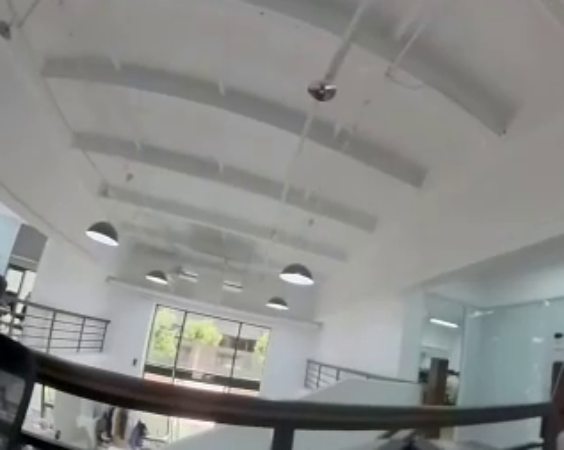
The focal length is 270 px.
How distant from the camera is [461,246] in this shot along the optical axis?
229.6 cm

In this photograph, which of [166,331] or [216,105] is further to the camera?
[166,331]

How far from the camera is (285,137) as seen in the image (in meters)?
3.627

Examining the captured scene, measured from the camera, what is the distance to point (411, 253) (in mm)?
3186

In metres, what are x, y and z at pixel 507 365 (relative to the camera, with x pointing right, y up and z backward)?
(3.108, -1.913, -2.499)

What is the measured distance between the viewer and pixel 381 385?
1.912 metres

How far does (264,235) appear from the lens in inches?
214.30

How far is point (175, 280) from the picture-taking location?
6.329m

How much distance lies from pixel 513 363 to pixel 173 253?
23.243 feet

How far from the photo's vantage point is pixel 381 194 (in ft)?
12.873

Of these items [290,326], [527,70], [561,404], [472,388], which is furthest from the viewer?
[290,326]

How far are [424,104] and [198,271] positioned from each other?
5.534 meters

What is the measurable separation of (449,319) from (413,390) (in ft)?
7.250

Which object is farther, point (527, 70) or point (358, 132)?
point (358, 132)

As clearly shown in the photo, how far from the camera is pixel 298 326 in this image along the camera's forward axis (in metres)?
5.533

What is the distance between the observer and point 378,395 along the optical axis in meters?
1.857

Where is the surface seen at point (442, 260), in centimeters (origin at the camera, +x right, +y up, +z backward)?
(168.5, -31.8, -253.9)

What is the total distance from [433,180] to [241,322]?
15.488 ft

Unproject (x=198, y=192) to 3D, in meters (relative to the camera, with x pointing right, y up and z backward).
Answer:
(-1.429, 0.564, -5.054)

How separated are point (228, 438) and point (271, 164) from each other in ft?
11.437

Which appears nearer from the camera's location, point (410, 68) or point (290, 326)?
point (410, 68)

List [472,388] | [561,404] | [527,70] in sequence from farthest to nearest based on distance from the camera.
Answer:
[472,388] > [527,70] > [561,404]

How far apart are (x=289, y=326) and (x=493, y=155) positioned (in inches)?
191.21
